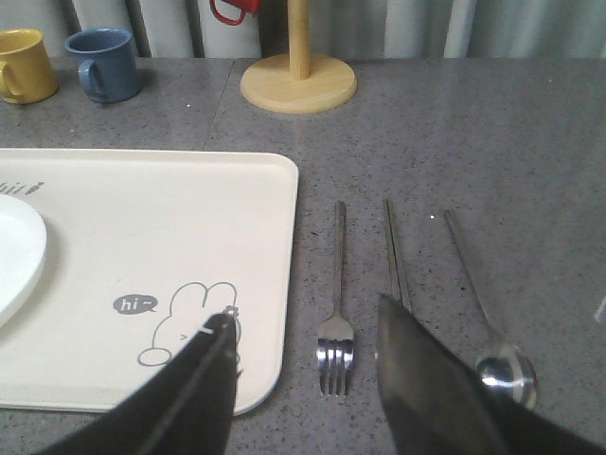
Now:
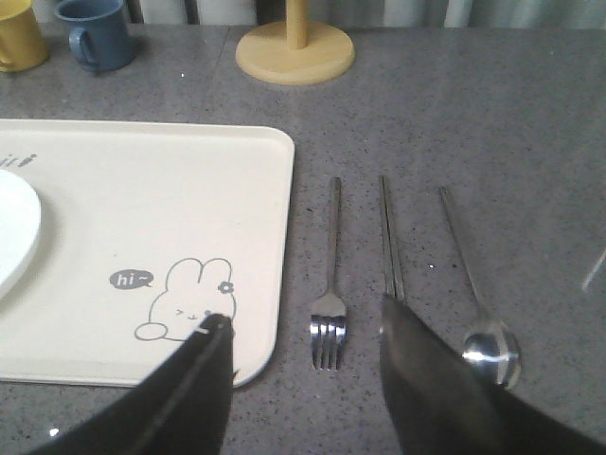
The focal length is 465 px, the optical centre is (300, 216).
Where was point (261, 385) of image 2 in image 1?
[267, 412]
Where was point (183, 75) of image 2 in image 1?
[189, 105]
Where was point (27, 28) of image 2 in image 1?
[38, 62]
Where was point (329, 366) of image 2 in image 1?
[338, 392]
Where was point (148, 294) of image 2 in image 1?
[152, 319]
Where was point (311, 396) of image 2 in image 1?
[320, 423]
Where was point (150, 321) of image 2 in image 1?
[153, 347]
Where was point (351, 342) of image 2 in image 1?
[360, 367]
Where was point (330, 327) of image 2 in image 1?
[338, 351]
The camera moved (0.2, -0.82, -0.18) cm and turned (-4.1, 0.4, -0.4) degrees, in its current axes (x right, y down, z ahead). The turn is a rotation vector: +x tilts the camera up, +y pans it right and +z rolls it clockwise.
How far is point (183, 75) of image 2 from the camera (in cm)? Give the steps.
Match in image 1: (189, 105)
Lens distortion: small
Corrected for the turn = (189, 105) rotated by (4.1, -0.4, 0.4) degrees = (184, 68)
Parallax in y = 68 - 75 = -7 px, too small to triangulate
Depth ≈ 55.5 cm
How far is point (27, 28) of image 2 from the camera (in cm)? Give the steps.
Match in image 1: (38, 62)
Lens distortion: small
Corrected for the turn = (38, 62) rotated by (4.1, -0.4, 0.4) degrees = (28, 21)
Parallax in y = 21 - 28 = -7 px, too small to triangulate
Depth ≈ 54.3 cm
